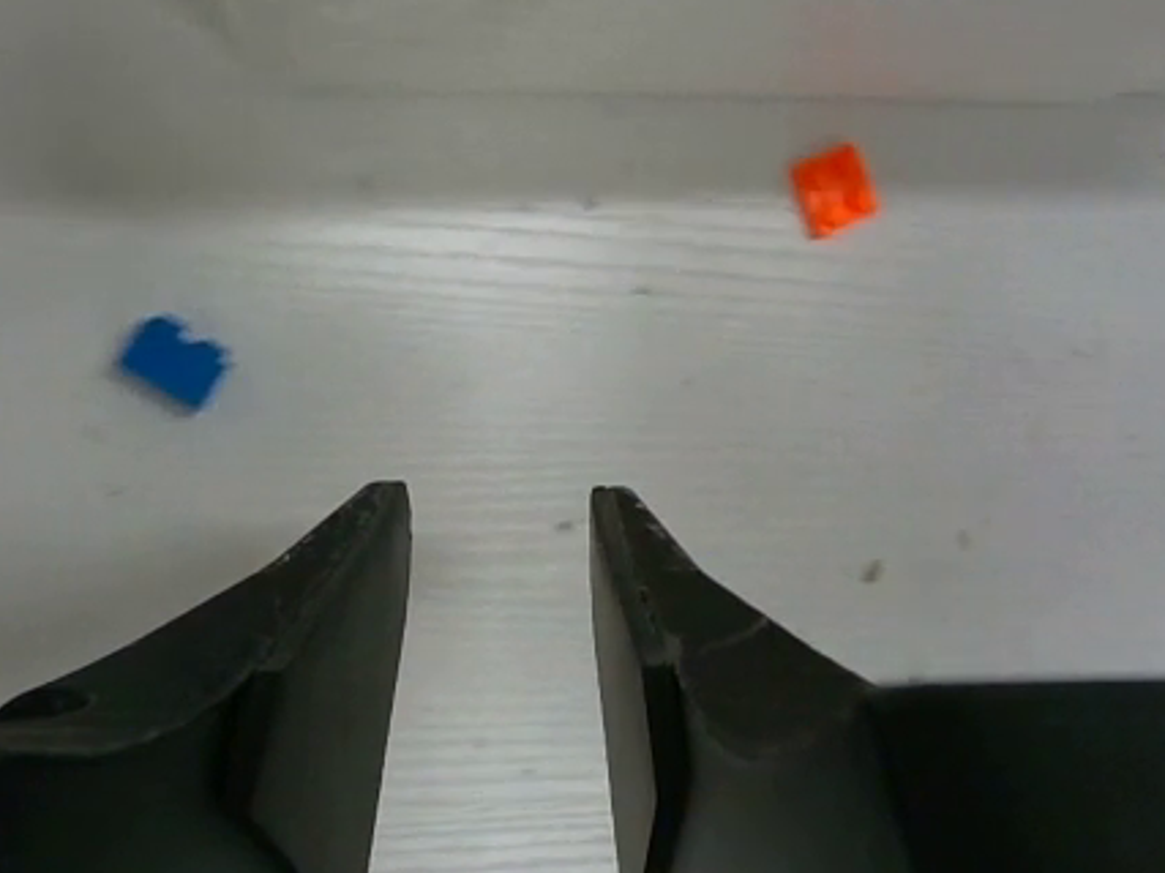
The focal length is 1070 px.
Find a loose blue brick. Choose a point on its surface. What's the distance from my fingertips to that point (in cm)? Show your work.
Where the fingertips would meet: pixel (512, 508), depth ≈ 14.9 cm
Loose blue brick: pixel (173, 361), depth ≈ 17.8 cm
Ahead = object depth − fingertip depth = 17.8 − 14.9 = 2.9 cm
Right of the fingertips ≈ -5.8 cm
Down from the fingertips ≈ -2.1 cm
Distance = √(ahead² + right² + down²) = √(2.9² + (-5.8)² + (-2.1)²) = 6.8 cm
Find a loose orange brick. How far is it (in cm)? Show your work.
Location: (836, 192)
Opposite edges: (816, 151), (848, 226)
Apparent span = √((848 − 816)² + (226 − 151)²) = 82 px
Physical span ≈ 1.7 cm
Depth = focal length × physical span ÷ apparent span = 1070 × 1.7 ÷ 82 = 22.2 cm
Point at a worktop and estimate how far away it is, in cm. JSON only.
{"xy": [1040, 459], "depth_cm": 24.1}
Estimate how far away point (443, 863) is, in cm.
19.7
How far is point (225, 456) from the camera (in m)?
0.186
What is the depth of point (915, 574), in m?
0.230
